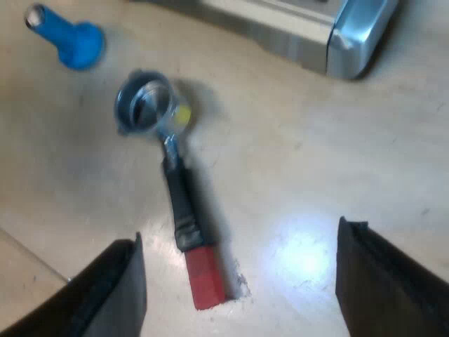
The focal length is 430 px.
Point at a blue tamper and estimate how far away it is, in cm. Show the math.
Position in the image: (70, 38)
Opposite edges: (26, 25), (104, 54)
Apparent size = sqrt((104 - 26)^2 + (54 - 25)^2) = 83 px
Physical size: about 7.7 cm
Depth = focal length * physical size / apparent size = 430 * 7.7 / 83 = 39.9 cm
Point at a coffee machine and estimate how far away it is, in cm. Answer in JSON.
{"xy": [316, 31], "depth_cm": 31.0}
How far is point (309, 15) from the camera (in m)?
0.313
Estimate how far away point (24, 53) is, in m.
0.481
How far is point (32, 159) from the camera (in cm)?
44.9
